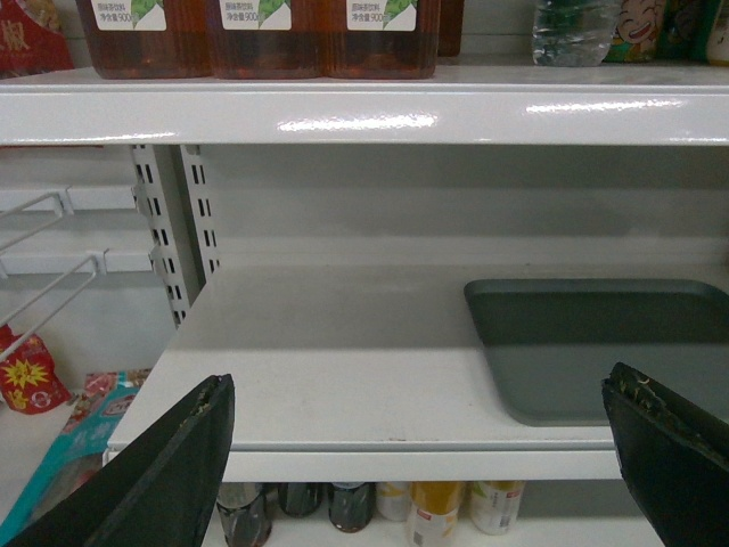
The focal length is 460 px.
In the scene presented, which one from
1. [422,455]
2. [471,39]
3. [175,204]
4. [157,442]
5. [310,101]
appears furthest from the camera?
[175,204]

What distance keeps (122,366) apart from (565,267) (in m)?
0.730

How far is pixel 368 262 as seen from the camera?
69.3cm

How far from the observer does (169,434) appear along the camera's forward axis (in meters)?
0.076

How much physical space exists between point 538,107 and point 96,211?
0.608m

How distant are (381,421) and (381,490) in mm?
244

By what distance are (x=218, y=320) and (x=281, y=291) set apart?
9.7cm

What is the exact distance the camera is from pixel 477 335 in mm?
540

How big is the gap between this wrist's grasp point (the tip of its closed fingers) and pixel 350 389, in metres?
0.372

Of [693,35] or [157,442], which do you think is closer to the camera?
[157,442]

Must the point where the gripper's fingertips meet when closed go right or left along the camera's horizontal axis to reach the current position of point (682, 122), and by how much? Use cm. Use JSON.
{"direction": "right", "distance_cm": 15.6}

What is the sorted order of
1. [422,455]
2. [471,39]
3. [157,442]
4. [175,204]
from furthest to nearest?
1. [175,204]
2. [471,39]
3. [422,455]
4. [157,442]

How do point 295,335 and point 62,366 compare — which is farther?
point 62,366

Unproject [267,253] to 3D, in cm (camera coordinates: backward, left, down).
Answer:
(-68.6, 16.1, -4.2)

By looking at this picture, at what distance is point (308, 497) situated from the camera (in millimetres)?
623

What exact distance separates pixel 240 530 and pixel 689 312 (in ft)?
2.071

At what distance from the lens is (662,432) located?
8.2 centimetres

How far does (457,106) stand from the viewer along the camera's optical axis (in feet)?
0.809

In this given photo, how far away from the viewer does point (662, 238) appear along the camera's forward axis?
26.76 inches

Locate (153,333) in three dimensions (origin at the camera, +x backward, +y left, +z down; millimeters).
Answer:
(-746, 361, 84)

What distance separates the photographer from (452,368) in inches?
19.10

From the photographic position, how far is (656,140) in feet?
0.826

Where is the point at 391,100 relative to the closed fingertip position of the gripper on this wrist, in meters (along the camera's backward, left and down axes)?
(-0.146, 0.001, -0.119)

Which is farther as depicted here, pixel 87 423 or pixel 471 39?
pixel 87 423

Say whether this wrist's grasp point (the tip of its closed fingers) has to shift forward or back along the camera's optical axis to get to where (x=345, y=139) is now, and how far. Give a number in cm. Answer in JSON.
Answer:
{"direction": "forward", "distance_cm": 15.3}

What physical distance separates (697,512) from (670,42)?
0.510m

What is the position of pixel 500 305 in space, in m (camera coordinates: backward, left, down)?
(-0.597, -0.161, 0.031)
